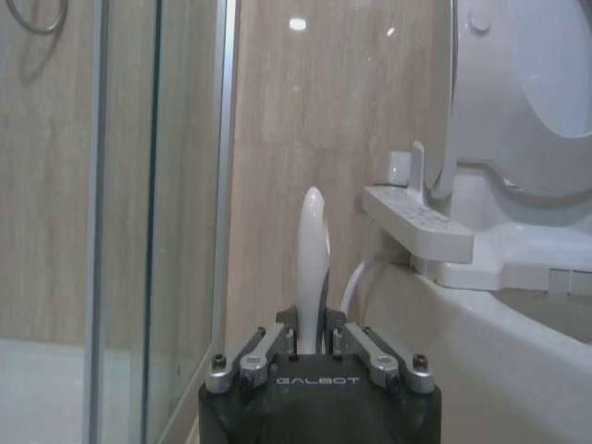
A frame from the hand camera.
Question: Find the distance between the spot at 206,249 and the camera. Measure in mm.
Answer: 693

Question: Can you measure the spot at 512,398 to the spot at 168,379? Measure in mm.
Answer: 517

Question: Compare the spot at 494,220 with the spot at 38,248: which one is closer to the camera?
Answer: spot at 494,220

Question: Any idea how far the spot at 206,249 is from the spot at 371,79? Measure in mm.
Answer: 537

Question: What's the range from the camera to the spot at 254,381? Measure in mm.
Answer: 116

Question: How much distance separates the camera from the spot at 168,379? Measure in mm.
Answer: 539

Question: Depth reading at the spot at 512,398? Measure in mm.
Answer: 298

